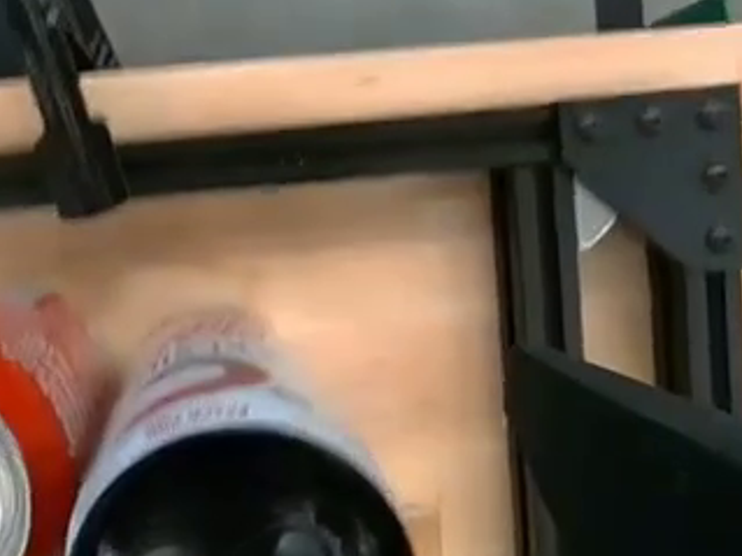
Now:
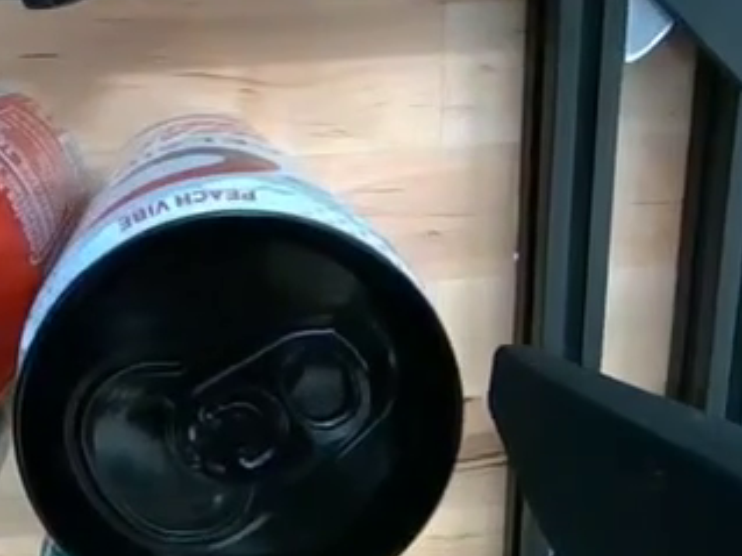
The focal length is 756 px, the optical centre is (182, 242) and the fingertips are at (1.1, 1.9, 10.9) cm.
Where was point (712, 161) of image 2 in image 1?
[673, 335]
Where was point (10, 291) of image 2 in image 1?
[55, 486]
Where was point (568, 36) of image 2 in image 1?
[527, 227]
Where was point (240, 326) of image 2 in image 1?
[240, 517]
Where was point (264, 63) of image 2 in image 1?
[264, 256]
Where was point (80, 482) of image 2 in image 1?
out of view
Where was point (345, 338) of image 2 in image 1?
[325, 527]
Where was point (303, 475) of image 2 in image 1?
out of view
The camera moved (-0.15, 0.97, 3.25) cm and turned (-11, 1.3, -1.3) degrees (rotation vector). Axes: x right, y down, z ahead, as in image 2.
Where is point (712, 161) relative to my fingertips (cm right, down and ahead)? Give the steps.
Same point in image 1: (673, 335)
Lens distortion: small
With the camera's turn undone = (673, 335) rotated by (11, -1.3, 1.3) degrees = (645, 200)
Parallax in x = 645 - 712 = -67 px
Pixels from centre = 645 - 182 = 463 px
Depth = (focal length * move right - pixels from centre * move ahead) / parallax = (756 * (-0.15) - 463 * 3.25) / (-67) = (-113.4 - 1504.75) / (-67) = -1618.15 / (-67) = 24.2 cm
Right of the camera: about 17.1 cm
Down from the camera: about -2.6 cm
From the fingertips = (right, down, depth) - fingertips = (17.1, -2.6, 24.2) - (1.1, 1.9, 10.9) = (16.0, -4.5, 13.3) cm
Between the fingers? no
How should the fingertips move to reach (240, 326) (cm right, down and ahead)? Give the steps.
Same point in image 1: (240, 517)
Lens distortion: small
With the camera's turn undone = (240, 517) rotated by (11, -1.3, 1.3) degrees = (216, 362)
Parallax in y = 362 - 326 = 36 px
Pixels from centre = 362 - 242 = 120 px
Depth = (focal length * move down - pixels from centre * move ahead) / parallax = (756 * 0.97 - 120 * 3.25) / 36 = (733.32 - 390) / 36 = 343.32 / 36 = 9.5 cm
Right of the camera = (x - centre x) * depth / focal length = (240 - 182) * 9.5 / 756 = 0.7 cm
Down from the camera = (y - centre y) * depth / focal length = (326 - 242) * 9.5 / 756 = 1.1 cm
From the fingertips = (right, down, depth) - fingertips = (0.7, 1.1, 9.5) - (1.1, 1.9, 10.9) = (-0.4, -0.8, -1.4) cm
Between the fingers? maybe
